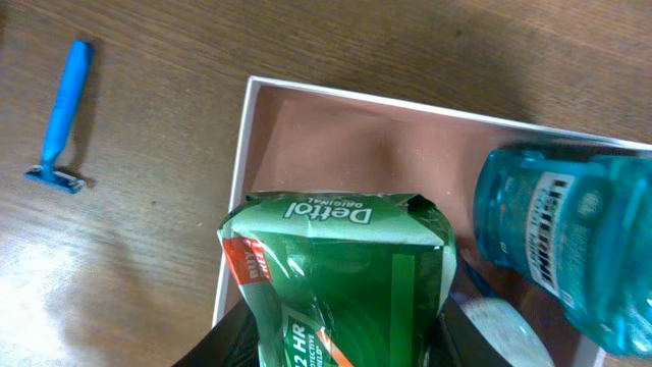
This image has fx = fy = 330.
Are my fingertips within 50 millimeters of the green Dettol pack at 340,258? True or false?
True

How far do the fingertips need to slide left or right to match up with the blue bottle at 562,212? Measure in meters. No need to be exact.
Right 0.11 meters

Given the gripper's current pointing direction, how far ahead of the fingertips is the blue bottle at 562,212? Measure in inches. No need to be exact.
Around 2 inches

